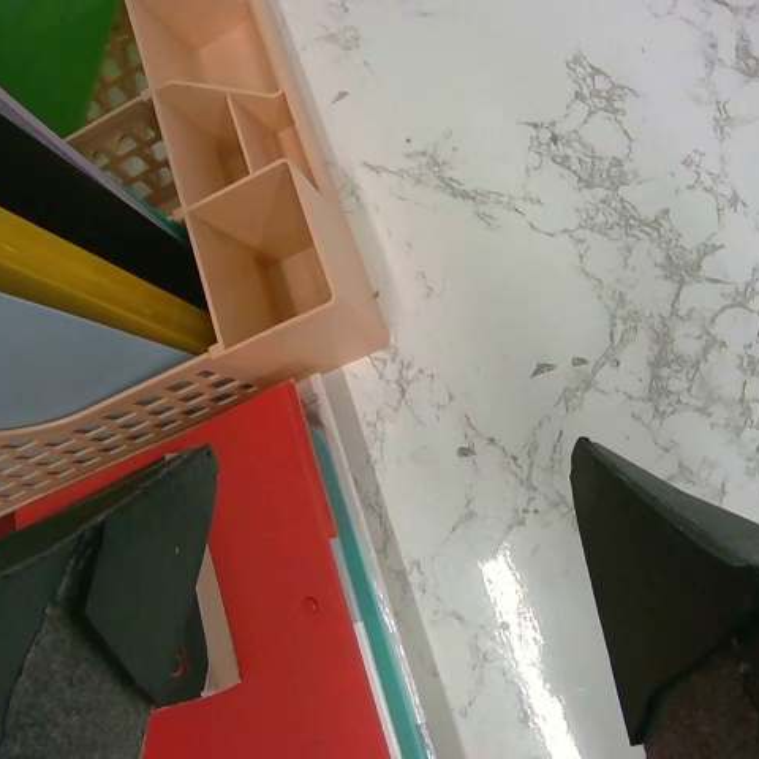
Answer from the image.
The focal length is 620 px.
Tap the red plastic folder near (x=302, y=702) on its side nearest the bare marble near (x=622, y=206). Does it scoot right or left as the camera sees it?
Left
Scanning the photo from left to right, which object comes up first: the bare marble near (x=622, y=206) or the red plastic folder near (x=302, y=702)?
The red plastic folder
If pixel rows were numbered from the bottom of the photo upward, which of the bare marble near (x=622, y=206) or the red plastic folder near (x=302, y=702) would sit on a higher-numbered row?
The bare marble
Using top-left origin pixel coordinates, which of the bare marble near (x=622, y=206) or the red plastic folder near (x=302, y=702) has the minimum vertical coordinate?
The bare marble
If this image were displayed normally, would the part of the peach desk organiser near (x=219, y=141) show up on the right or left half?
Left
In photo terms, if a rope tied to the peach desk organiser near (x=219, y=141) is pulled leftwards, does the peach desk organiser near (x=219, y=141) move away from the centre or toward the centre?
Away from the centre
